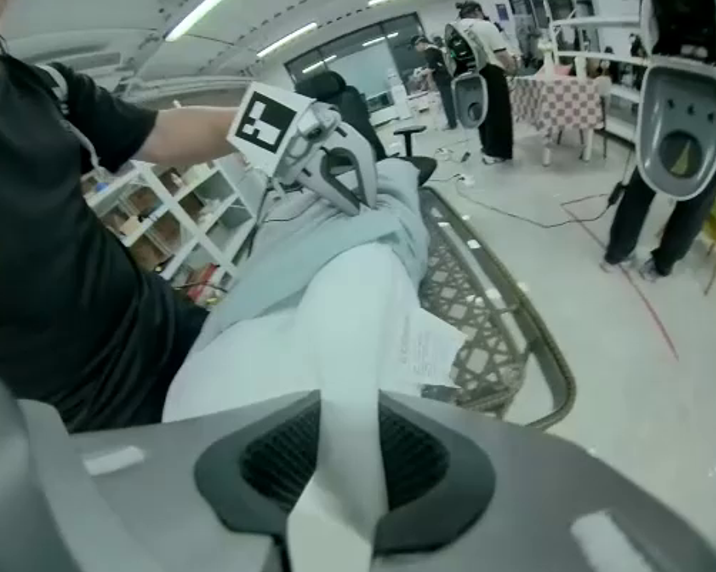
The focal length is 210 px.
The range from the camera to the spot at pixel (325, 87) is 106 centimetres.
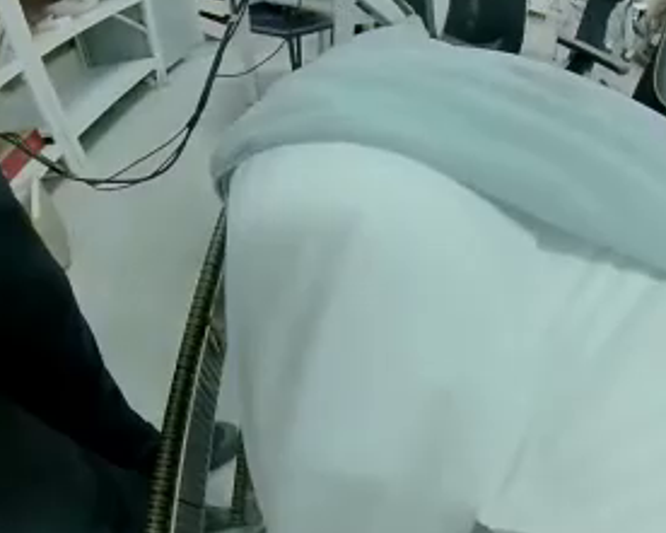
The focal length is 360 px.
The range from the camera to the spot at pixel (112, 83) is 203 centimetres.
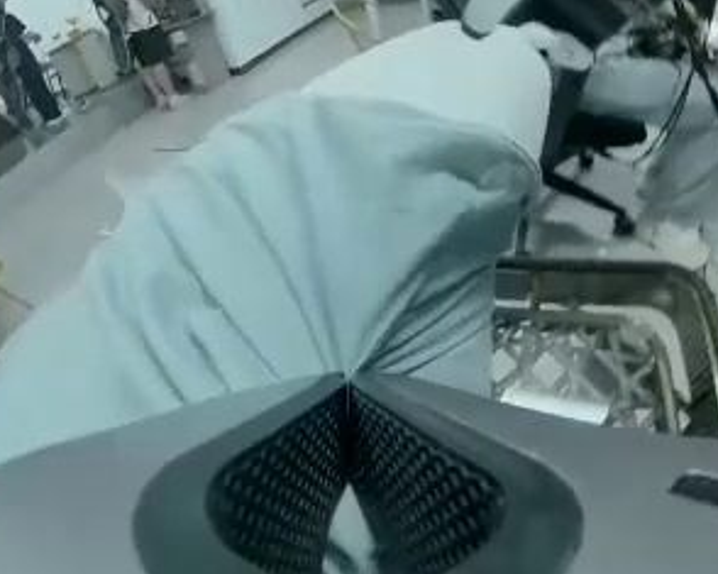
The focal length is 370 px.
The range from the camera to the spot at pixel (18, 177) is 244 centimetres.
